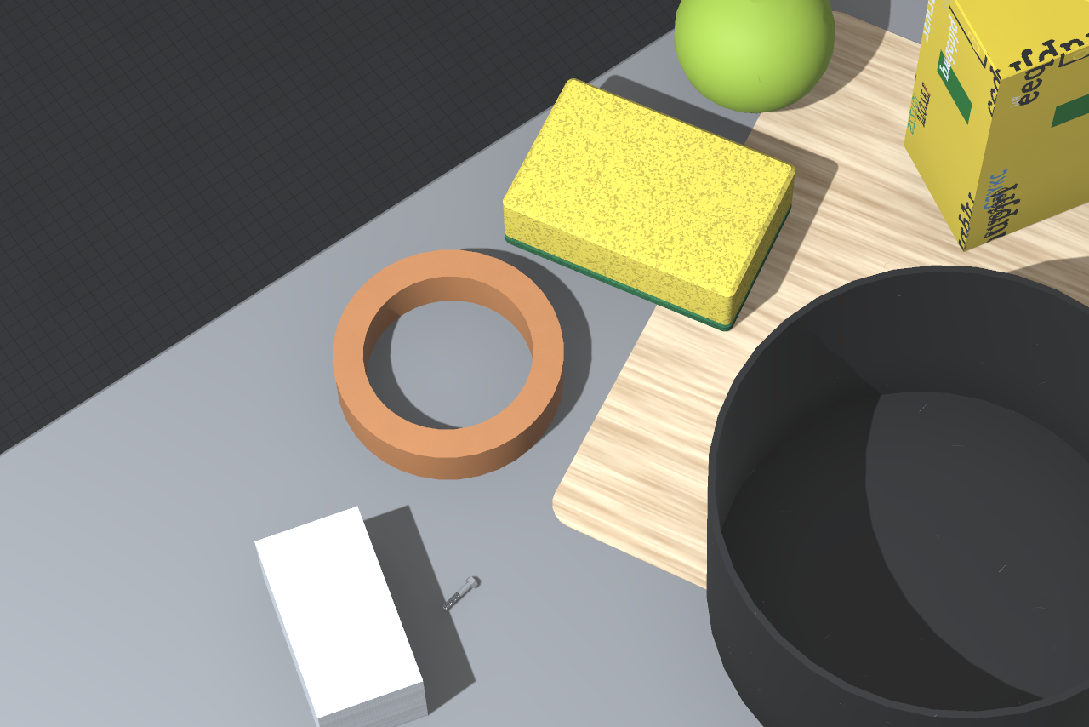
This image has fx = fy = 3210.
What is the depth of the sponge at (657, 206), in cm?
145.1
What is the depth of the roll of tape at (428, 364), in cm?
143.8
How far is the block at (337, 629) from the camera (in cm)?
135.2
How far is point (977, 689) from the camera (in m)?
1.376
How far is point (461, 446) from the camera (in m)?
1.409
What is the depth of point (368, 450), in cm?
143.5
